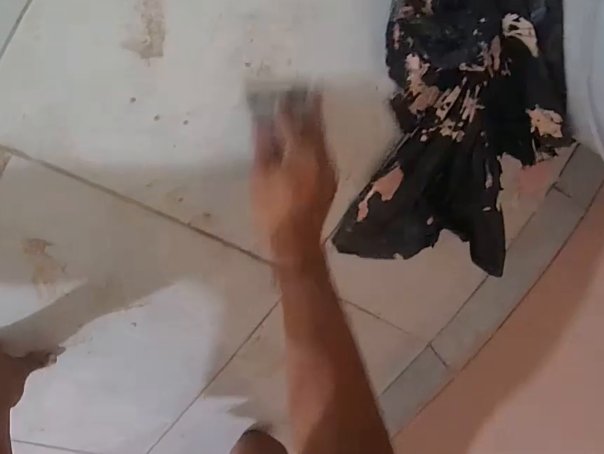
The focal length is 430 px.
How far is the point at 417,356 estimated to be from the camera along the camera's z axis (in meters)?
0.785

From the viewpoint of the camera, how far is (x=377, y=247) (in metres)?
0.564

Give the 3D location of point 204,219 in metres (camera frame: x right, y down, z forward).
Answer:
(-0.098, -0.008, 0.432)

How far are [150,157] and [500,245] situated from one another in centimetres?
46.1

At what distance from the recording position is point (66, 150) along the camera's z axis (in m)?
0.330

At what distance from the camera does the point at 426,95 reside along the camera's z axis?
0.491 meters

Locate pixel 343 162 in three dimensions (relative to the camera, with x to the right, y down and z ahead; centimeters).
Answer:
(4.9, -7.3, 48.9)

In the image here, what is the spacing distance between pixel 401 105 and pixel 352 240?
0.178 meters

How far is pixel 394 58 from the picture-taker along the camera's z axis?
43.5 centimetres

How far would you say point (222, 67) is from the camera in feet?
1.202

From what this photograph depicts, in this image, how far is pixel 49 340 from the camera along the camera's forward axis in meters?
0.406

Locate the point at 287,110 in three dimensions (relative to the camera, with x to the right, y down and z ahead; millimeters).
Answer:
(-9, -107, 394)

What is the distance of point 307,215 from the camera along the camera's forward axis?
1.142 ft

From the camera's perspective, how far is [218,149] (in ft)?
1.327
